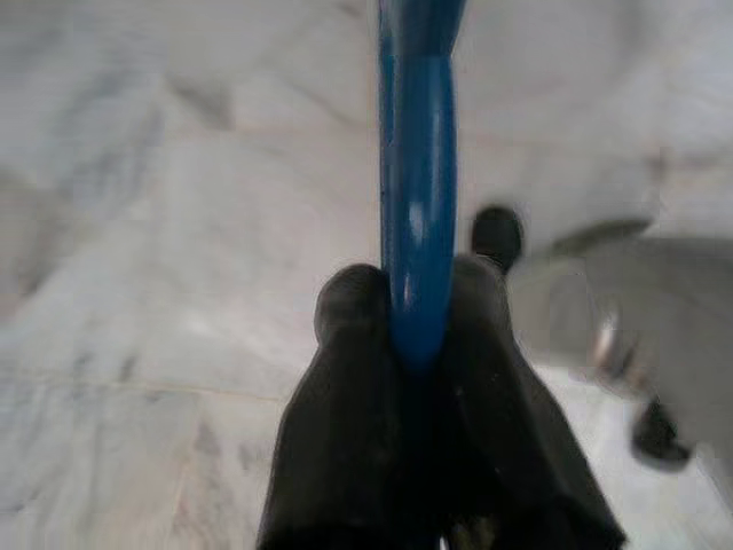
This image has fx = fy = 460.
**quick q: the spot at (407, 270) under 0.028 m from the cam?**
Nope.

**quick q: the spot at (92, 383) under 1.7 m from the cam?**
Yep.

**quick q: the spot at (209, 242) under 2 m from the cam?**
Yep.

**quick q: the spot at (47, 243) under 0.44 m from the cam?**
Nope.

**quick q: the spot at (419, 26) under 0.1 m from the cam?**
Yep.

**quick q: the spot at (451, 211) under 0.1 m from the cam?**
Yep.

